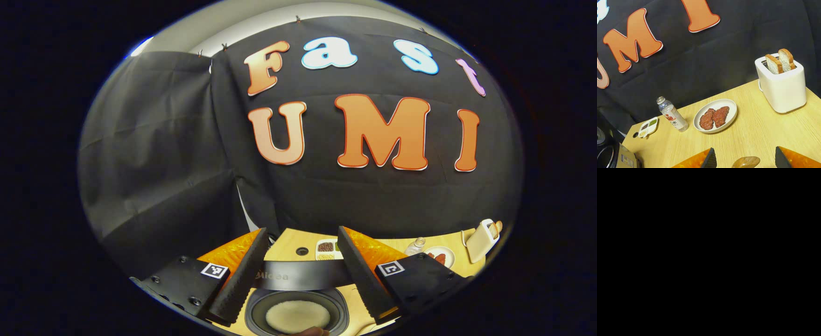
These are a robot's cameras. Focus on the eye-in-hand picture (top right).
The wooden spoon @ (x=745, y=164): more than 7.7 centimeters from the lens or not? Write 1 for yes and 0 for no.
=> 1
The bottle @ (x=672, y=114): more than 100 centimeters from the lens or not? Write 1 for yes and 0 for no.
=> 0
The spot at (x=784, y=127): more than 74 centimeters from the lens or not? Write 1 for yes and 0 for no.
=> 0
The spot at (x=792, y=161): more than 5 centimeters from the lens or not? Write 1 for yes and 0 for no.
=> 1
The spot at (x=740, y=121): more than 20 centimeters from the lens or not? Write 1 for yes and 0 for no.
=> 1
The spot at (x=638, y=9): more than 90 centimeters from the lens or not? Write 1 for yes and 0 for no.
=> 0
